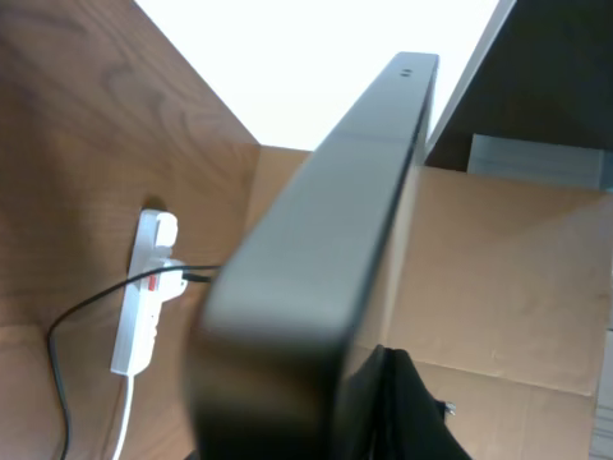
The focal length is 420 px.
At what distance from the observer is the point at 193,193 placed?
666 millimetres

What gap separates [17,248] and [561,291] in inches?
34.85

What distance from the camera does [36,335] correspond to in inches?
15.12

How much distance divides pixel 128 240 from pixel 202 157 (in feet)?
0.71

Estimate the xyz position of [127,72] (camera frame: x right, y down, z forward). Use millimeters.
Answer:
(-193, -170, 449)

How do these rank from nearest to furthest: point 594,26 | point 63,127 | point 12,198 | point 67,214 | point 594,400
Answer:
point 12,198
point 63,127
point 67,214
point 594,400
point 594,26

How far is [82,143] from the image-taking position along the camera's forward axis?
0.40 m

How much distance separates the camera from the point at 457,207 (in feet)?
2.84

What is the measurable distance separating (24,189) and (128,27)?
20.6 centimetres

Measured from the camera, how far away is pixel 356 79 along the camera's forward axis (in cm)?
58.4

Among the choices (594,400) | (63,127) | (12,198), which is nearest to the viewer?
(12,198)

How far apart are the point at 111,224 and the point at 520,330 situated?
2.503 feet

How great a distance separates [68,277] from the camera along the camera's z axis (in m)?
0.41

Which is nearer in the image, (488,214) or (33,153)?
(33,153)

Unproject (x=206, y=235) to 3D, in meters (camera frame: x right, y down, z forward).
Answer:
(-0.179, 0.010, 0.749)

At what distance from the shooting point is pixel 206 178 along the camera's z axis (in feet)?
2.32

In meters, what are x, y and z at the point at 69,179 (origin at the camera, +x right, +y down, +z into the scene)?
(-0.223, -0.047, 0.393)

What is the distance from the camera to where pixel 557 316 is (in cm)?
80.6

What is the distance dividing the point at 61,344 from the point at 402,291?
636mm

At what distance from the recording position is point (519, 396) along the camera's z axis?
2.647 feet

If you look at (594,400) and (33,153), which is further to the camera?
(594,400)

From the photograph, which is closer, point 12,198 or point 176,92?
point 12,198

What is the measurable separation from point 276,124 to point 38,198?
1.711 ft
